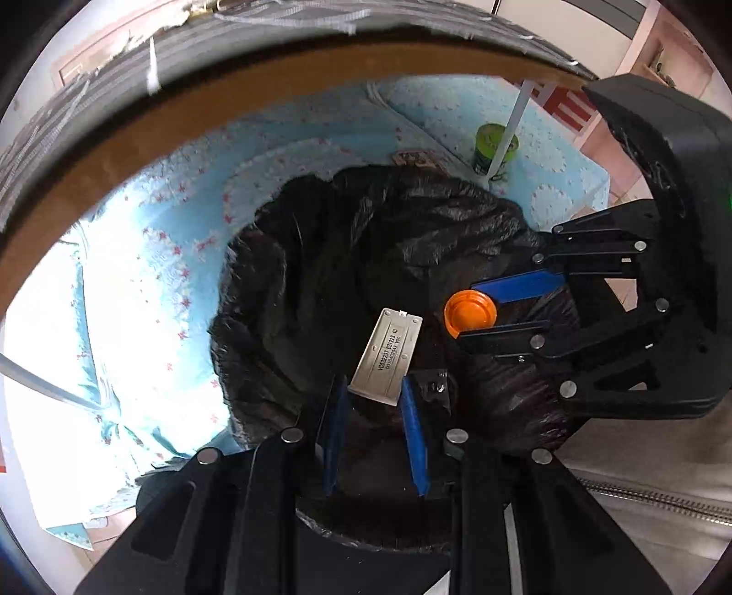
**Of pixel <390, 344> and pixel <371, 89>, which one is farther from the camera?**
pixel <371, 89>

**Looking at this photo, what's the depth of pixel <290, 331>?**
16.6 cm

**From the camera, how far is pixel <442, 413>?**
9.2 cm

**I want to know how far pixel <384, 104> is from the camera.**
47.1 cm

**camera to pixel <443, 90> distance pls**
53.2 cm

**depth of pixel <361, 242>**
18.4 cm

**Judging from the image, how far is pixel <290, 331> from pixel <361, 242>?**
7.4 cm

